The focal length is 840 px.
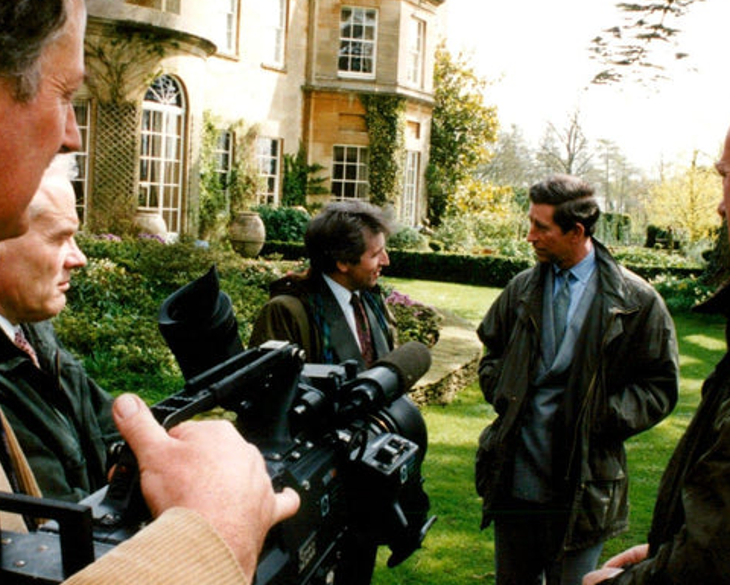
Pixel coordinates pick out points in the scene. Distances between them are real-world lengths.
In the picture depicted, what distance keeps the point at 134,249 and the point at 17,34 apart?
12491mm

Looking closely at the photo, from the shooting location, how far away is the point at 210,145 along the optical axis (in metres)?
20.6

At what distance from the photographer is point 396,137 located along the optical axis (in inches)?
1011

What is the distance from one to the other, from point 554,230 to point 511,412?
2.76ft

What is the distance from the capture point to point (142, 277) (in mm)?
11641

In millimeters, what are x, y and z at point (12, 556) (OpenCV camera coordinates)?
(-416, 313, 979)

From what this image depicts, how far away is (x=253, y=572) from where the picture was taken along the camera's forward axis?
1052mm

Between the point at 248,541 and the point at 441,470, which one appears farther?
the point at 441,470

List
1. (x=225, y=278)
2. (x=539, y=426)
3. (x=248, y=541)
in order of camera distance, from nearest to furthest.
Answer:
(x=248, y=541)
(x=539, y=426)
(x=225, y=278)

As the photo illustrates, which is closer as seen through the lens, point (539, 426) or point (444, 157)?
point (539, 426)

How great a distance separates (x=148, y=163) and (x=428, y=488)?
582 inches

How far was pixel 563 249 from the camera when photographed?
383 centimetres

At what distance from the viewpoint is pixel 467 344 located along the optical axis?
10676mm

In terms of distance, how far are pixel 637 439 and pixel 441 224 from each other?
19748mm

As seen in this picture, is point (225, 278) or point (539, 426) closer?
point (539, 426)

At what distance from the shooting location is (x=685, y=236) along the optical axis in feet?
91.2

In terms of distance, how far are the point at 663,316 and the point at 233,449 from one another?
9.70ft

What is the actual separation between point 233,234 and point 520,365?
57.0ft

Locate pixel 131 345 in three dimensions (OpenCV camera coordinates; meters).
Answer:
(-2.43, 0.56, 8.71)

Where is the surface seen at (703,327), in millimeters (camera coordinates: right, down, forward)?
(5608, 586, 13954)

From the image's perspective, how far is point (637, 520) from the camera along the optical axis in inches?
228

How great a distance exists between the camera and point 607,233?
29739 millimetres

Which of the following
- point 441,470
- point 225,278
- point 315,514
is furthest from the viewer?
point 225,278
